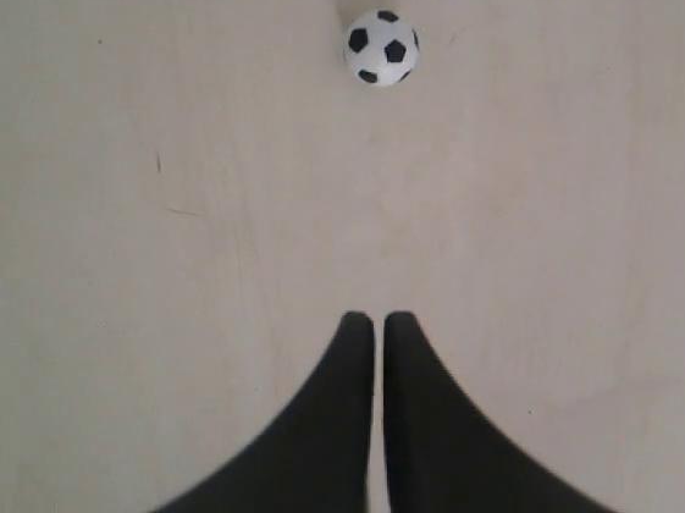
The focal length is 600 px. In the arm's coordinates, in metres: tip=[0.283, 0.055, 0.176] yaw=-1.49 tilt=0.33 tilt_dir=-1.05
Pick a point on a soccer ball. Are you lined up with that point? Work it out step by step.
Soccer ball: at (381, 43)
Where the gripper would land: (268, 180)
Gap right in the picture ≈ 0.046 m
Gap up in the picture ≈ 0.065 m
Picture right, in the arm's axes = (cos(yaw), sin(yaw)) = (cos(-1.49), sin(-1.49)) = (0.081, -0.997)
Picture up, in the arm's axes = (-sin(yaw), cos(yaw)) = (0.997, 0.081)
Move = gap right × picture right + gap up × picture up = 0.046 × (0.081, -0.997) + 0.065 × (0.997, 0.081) = (0.069, -0.041) m
New position = tip + move = (0.283, 0.055) + (0.069, -0.041) = (0.352, 0.014) m
Length of the move = √(0.069² + (-0.041)²) = 0.080 m
Lined up (within 0.02 m)? 0.080 ≥ 0.02, so no
